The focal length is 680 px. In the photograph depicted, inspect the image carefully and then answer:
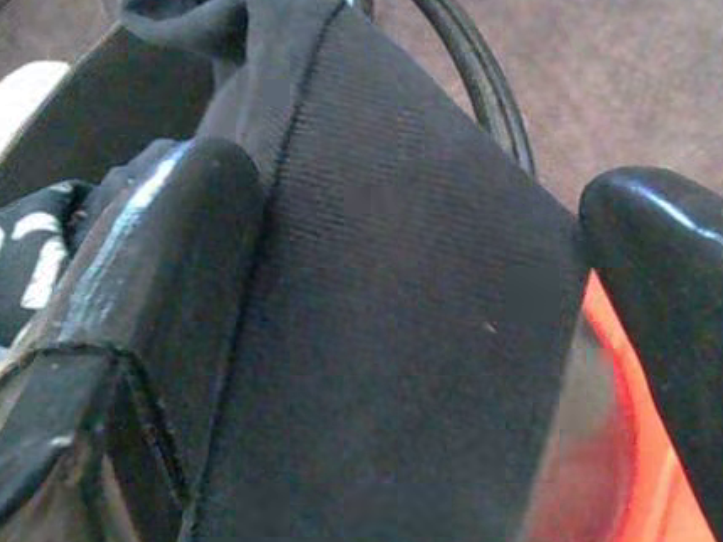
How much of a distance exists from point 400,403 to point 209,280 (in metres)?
0.039

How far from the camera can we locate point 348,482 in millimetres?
100

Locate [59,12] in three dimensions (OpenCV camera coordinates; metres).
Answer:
(-0.371, -0.319, 0.839)

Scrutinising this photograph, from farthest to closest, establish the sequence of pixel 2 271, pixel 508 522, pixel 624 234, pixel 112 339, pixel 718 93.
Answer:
pixel 718 93 > pixel 2 271 > pixel 508 522 > pixel 624 234 > pixel 112 339

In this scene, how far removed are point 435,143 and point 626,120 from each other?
1.596ft

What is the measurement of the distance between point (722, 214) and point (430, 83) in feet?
0.185

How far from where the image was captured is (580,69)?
551 millimetres

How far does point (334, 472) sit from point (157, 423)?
3.9cm

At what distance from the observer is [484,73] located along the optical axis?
174 mm

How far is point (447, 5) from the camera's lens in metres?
0.192

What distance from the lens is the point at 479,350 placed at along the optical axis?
0.108 metres

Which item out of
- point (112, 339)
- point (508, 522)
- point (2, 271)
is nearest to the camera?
point (112, 339)

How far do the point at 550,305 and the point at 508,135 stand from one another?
59mm

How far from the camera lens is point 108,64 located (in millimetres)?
333

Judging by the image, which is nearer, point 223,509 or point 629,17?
point 223,509

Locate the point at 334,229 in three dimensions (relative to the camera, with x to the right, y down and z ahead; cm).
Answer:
(-0.4, -0.6, 10.2)

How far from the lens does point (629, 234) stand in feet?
0.287

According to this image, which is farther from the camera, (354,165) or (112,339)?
(354,165)

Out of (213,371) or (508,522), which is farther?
(508,522)

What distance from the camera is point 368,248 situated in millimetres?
103

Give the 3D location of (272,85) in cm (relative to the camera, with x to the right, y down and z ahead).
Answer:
(-1.4, -3.0, 10.9)

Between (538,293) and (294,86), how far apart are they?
0.052 m

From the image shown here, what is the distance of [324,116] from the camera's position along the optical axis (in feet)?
0.347
